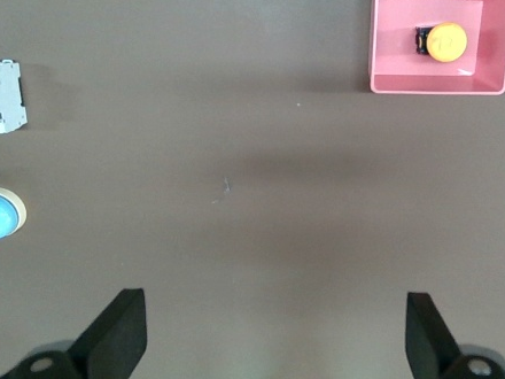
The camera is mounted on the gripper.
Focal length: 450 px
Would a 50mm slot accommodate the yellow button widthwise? yes
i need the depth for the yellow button 437mm
